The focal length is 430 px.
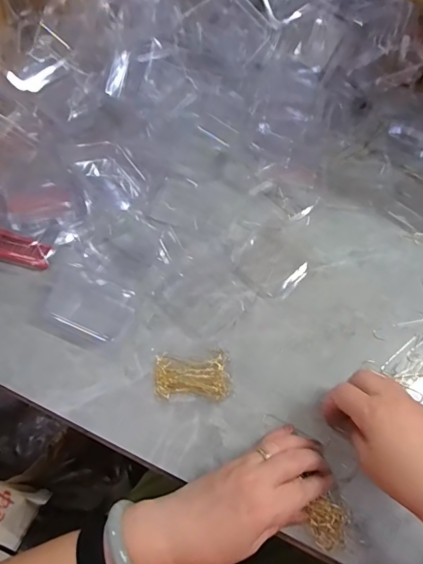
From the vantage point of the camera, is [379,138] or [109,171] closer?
[109,171]

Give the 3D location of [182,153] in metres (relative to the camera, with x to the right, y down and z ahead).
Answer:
(-0.036, -0.158, 0.531)

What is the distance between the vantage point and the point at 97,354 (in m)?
0.43

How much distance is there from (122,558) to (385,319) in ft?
1.09

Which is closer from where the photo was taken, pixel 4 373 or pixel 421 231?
pixel 4 373

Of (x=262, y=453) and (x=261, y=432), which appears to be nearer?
(x=262, y=453)

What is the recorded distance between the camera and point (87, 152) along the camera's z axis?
1.587ft

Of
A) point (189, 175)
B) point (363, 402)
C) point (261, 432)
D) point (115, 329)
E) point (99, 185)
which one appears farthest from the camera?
point (189, 175)

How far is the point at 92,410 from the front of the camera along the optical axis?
39.3cm

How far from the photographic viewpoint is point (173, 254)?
0.48 metres

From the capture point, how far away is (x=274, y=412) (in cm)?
39.8

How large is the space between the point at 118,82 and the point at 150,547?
1.607 feet

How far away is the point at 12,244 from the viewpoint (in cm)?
47.2

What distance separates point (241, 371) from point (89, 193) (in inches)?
10.21

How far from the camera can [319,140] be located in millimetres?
545

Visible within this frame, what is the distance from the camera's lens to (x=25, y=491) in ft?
2.01

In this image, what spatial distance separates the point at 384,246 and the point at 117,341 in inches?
12.61

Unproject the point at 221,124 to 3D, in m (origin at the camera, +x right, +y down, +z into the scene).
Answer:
(0.013, -0.198, 0.544)

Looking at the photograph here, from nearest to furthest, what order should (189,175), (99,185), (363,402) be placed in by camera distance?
(363,402) → (99,185) → (189,175)

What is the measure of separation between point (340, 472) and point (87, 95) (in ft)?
1.63

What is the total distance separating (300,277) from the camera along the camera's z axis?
0.47 meters

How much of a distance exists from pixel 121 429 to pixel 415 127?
1.747ft

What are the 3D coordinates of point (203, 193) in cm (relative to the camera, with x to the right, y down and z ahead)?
(-0.9, -10.7, 52.3)
